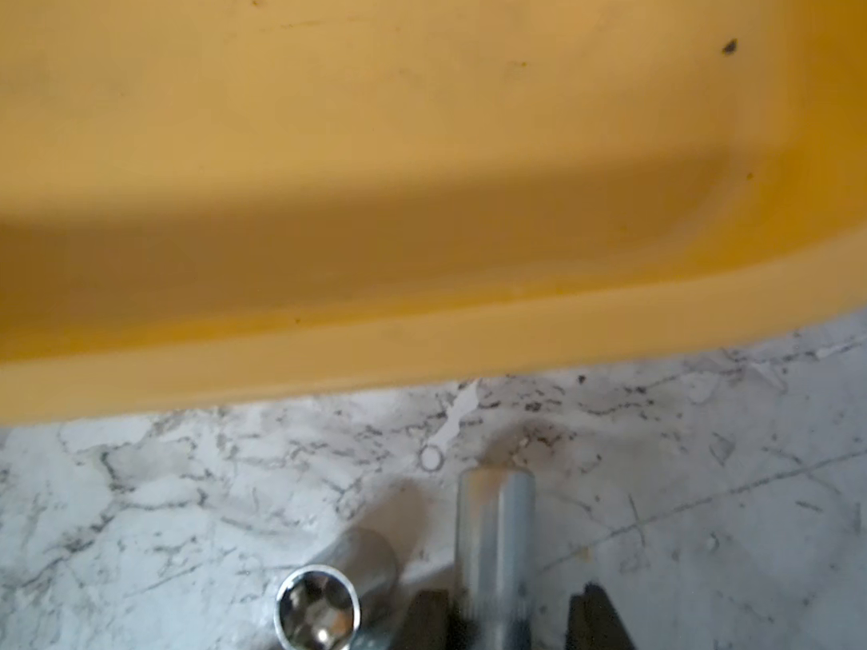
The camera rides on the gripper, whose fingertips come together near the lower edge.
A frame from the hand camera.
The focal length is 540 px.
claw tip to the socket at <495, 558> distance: 1.6 centimeters
